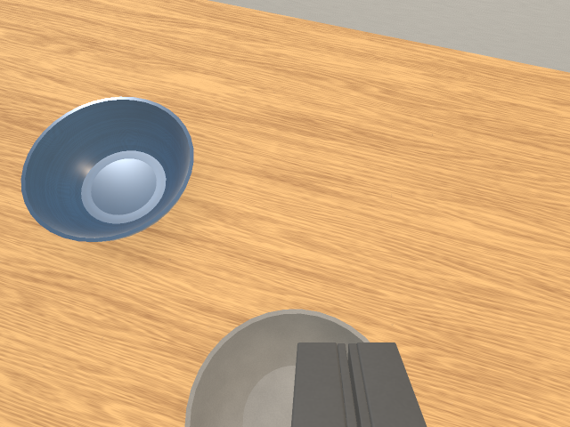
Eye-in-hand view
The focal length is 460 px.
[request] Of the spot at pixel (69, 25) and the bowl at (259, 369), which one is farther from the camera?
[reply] The spot at pixel (69, 25)
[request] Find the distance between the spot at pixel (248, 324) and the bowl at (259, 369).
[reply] 40 millimeters
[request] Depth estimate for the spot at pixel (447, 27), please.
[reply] 598 millimeters
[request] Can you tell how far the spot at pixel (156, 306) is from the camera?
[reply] 342 millimeters
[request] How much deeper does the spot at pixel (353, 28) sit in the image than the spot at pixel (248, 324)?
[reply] 351 millimeters
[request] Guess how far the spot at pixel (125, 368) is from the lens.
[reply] 323 millimeters
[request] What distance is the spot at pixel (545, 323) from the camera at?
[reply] 327 millimeters
